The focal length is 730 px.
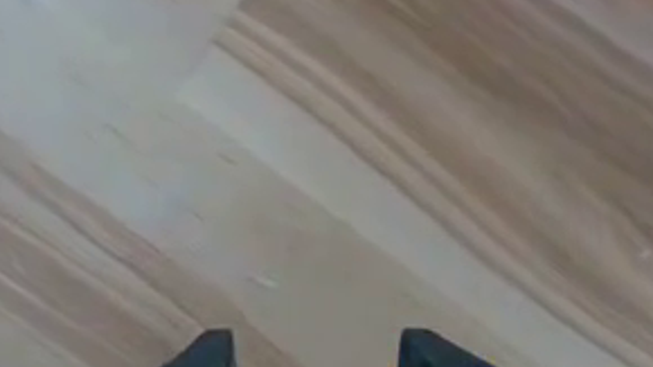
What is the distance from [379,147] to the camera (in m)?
0.192

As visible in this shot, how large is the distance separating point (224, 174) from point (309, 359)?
5.3 cm

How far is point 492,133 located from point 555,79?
0.021 metres

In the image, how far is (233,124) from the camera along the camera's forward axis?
0.630 feet

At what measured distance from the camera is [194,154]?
191mm

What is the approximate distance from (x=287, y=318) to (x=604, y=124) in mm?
94

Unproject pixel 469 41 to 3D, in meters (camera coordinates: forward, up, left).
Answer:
(0.194, 0.036, -0.036)

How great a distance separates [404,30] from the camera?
194 mm

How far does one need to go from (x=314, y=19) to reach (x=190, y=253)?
0.069m

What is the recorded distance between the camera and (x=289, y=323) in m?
0.188

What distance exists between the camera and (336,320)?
18.8 cm

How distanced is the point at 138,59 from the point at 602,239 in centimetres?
12.8

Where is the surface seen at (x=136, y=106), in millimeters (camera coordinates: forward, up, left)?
(192, 20, 51)

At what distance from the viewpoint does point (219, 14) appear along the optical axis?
19.4 centimetres

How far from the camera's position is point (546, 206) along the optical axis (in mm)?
191

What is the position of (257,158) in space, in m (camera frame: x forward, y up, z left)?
(0.191, 0.006, 0.018)

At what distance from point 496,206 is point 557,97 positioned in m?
0.031

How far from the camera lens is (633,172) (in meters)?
0.191
